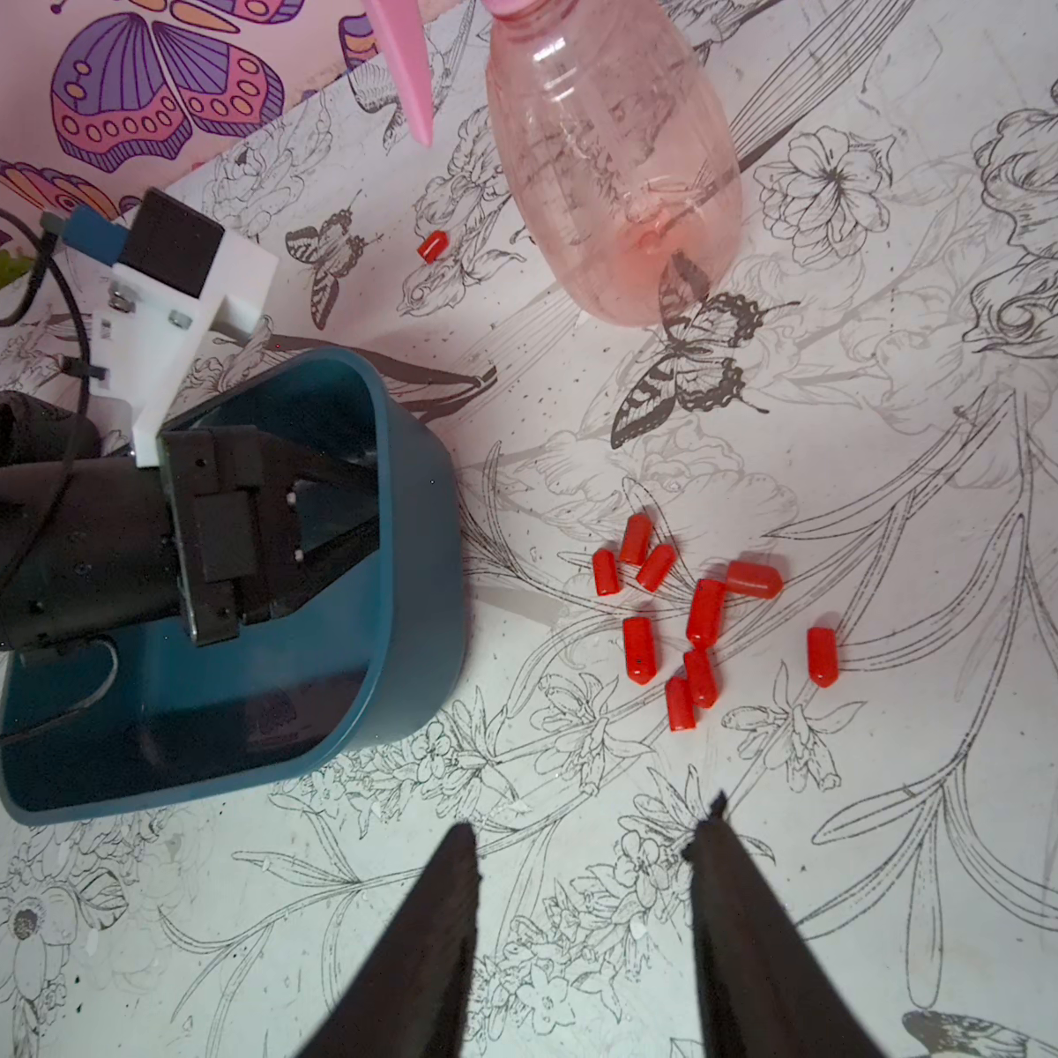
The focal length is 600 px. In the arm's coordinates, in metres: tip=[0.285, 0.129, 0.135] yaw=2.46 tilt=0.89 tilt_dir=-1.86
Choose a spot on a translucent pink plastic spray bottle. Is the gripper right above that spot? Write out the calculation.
Translucent pink plastic spray bottle: pixel (614, 145)
Where the gripper would land: (744, 800)
Error right in the picture ≈ -0.010 m
Error up in the picture ≈ 0.188 m
Picture right, in the arm's axes = (cos(yaw), sin(yaw)) = (cos(2.46), sin(2.46)) = (-0.777, 0.630)
Picture up, in the arm's axes = (-sin(yaw), cos(yaw)) = (-0.630, -0.777)
Move = error right · picture right + error up · picture up = -0.010 · (-0.777, 0.630) + 0.188 · (-0.630, -0.777) = (-0.111, -0.152) m
Target = tip + move = (0.285, 0.129) + (-0.111, -0.152) = (0.174, -0.023) m
Length of the move = √((-0.111)² + (-0.152)²) = 0.188 m
Lined up (within 0.02 m)? 0.188 ≥ 0.02, so no
